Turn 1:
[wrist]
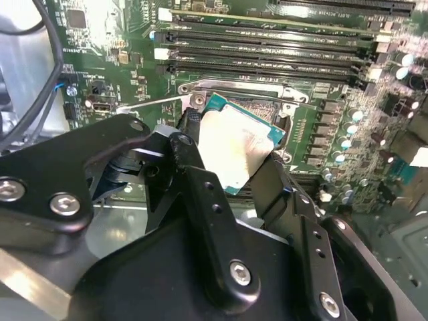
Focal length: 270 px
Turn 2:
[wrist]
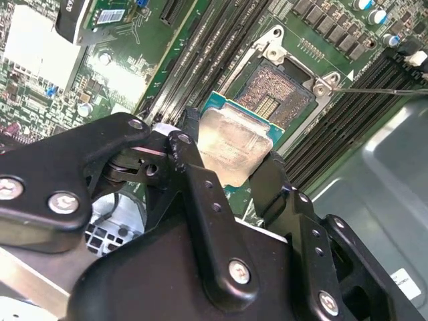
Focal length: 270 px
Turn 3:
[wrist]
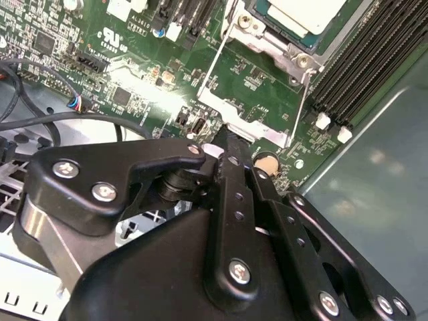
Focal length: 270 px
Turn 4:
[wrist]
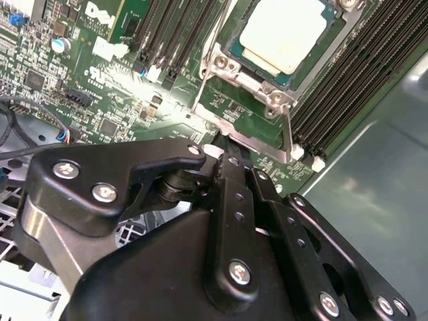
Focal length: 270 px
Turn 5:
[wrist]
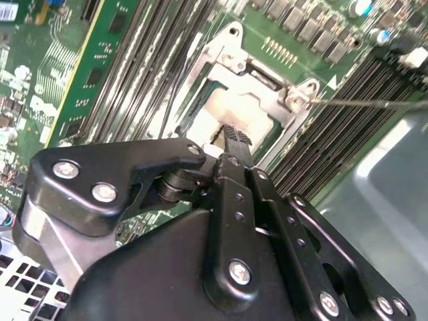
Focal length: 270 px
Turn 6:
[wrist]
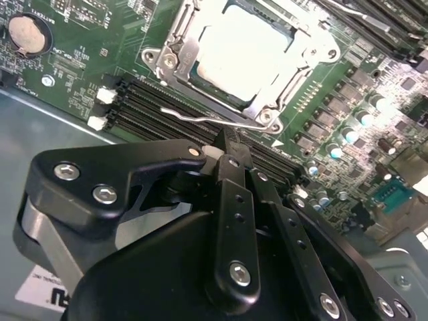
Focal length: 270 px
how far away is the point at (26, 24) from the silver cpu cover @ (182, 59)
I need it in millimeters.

89

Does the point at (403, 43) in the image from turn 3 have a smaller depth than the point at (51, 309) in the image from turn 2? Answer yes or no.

no

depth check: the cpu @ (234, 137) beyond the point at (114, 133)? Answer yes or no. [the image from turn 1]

yes

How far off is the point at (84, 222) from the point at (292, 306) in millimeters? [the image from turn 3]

57

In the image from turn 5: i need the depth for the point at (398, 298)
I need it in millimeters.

85

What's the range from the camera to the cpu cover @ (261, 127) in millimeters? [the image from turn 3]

202

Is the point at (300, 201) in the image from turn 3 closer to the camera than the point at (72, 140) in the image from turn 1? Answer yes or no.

no

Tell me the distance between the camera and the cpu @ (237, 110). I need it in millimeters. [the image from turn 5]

158

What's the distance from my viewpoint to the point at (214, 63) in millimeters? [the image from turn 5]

149

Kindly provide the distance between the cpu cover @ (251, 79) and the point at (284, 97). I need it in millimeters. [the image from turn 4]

27

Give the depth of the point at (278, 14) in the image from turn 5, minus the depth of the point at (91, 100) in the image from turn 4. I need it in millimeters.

-57

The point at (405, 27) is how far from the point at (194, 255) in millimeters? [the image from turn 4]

194

